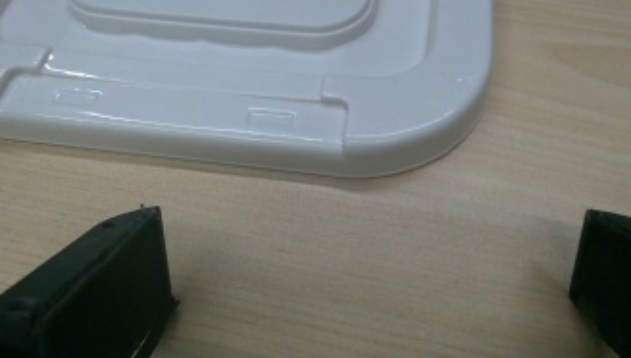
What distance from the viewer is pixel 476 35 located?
11.8cm

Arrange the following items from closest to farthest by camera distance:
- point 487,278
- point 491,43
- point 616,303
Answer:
point 616,303, point 487,278, point 491,43

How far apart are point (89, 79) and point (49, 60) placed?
1.4cm

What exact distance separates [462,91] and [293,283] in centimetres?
6.5

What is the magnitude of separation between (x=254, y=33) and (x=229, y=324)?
8.1 cm

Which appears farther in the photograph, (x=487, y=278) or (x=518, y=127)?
(x=518, y=127)

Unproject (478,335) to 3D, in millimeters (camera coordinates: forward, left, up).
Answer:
(90, -36, -35)

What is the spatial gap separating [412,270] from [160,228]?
0.057 metres

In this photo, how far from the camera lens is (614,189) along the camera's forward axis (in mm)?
107

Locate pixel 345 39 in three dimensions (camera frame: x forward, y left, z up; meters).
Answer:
(0.125, -0.009, 0.041)

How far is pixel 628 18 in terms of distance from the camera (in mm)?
137

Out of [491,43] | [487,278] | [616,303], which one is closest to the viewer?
[616,303]

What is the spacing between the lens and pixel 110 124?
0.361ft

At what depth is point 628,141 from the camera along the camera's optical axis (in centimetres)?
11.4

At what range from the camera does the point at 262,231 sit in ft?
0.343

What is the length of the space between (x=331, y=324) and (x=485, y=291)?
3.7 centimetres

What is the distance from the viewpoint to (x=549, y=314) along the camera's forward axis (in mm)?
92

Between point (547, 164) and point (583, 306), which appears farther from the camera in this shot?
point (547, 164)

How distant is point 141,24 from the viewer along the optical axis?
0.420 feet

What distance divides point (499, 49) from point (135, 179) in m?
0.116

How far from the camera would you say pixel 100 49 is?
12.9 cm

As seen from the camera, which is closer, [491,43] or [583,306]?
[583,306]

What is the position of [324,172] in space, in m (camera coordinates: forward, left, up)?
(0.109, -0.002, 0.002)
